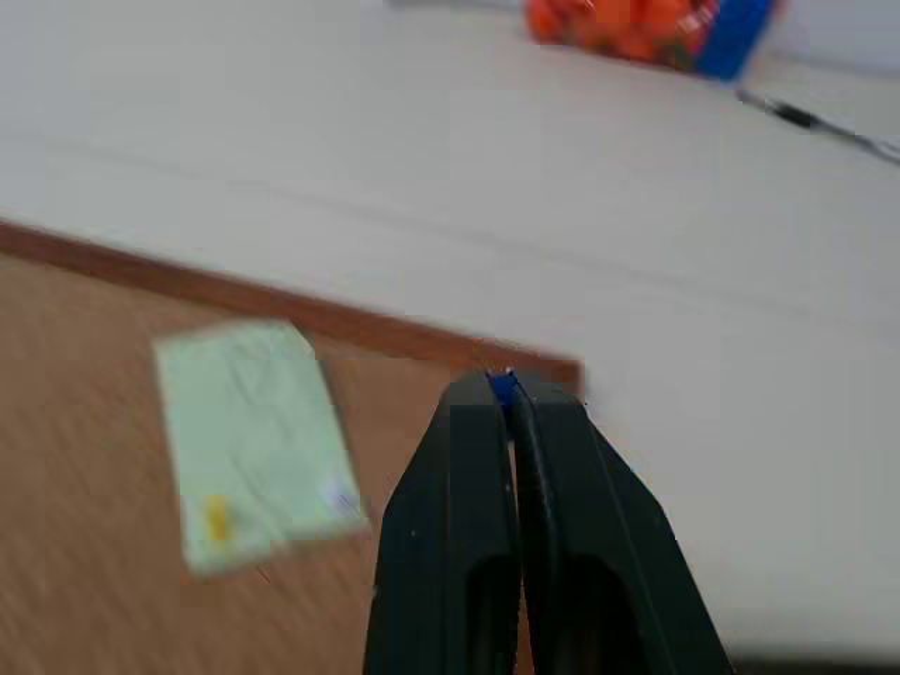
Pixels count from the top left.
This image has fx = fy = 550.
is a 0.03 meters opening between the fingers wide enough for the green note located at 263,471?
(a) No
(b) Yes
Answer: (a) No
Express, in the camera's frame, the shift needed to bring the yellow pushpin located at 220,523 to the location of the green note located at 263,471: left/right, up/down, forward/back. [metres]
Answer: 0.009 meters to the right; 0.013 meters up; 0.014 meters forward
